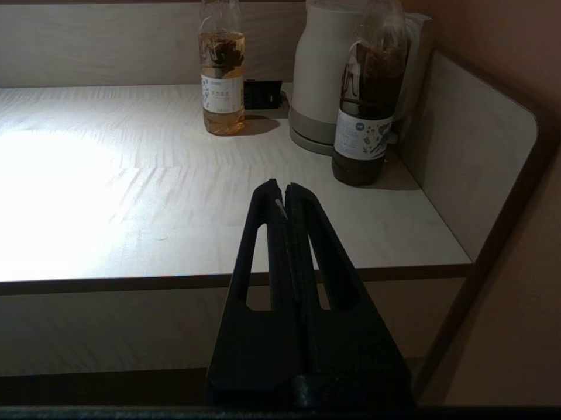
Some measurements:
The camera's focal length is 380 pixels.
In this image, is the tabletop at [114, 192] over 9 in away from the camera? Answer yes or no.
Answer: yes
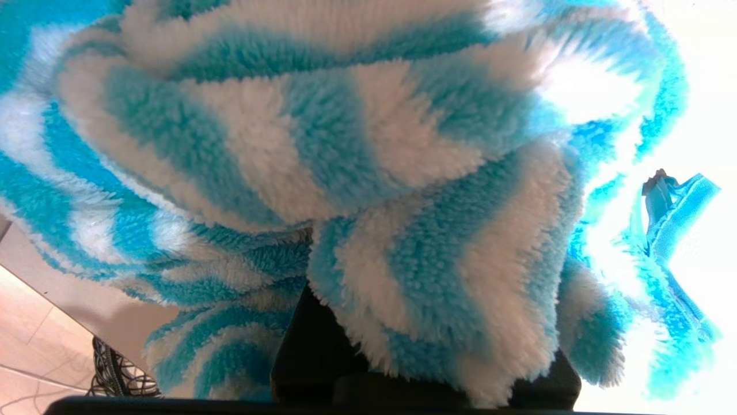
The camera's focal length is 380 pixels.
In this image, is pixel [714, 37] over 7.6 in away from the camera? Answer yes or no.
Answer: no
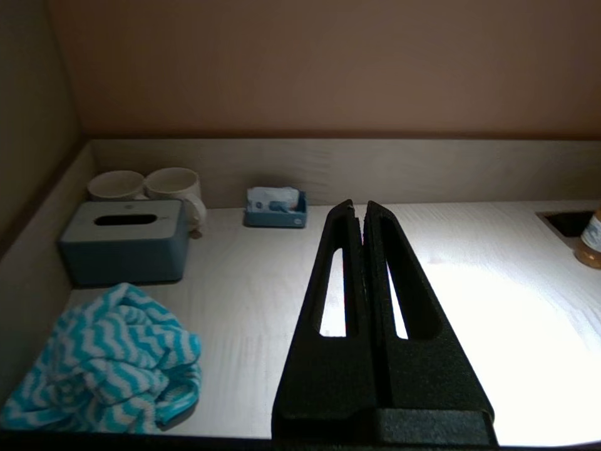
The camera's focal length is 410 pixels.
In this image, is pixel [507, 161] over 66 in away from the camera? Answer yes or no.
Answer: no
